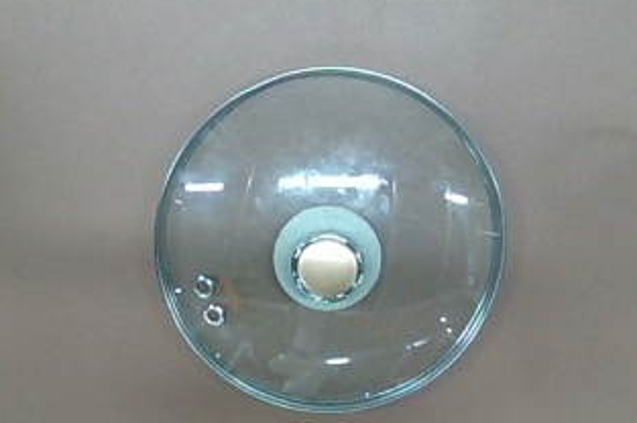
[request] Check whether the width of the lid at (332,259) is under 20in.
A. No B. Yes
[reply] B.
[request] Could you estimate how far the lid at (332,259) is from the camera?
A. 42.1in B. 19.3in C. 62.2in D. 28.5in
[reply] B.
